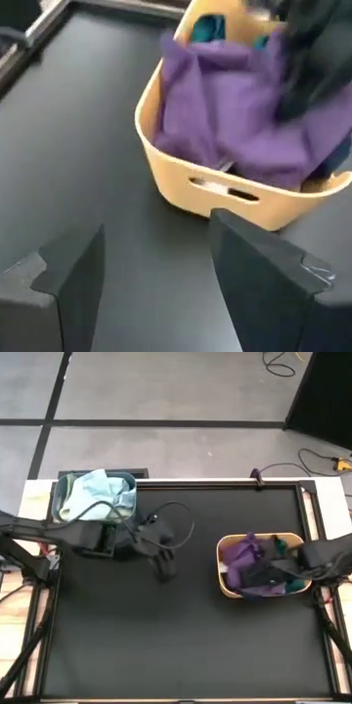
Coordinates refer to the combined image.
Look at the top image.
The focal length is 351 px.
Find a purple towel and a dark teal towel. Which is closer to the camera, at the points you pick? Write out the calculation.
Purple towel: at (243, 104), depth ≈ 31.7 cm
Dark teal towel: at (210, 26), depth ≈ 40.9 cm
Depths: 31.7 < 40.9
Answer: purple towel
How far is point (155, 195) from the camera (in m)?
0.41
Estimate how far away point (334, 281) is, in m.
0.06
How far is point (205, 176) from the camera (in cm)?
28.9
